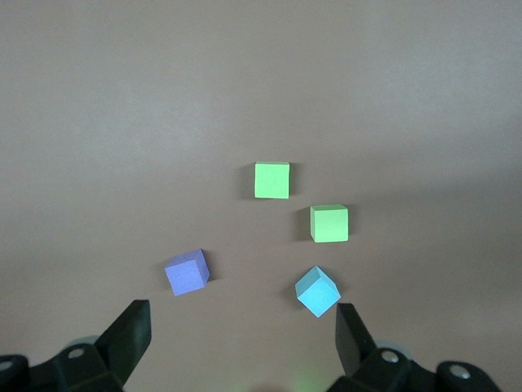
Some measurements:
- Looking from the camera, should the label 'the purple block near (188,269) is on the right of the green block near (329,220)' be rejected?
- yes
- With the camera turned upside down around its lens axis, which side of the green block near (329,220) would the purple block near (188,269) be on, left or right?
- right
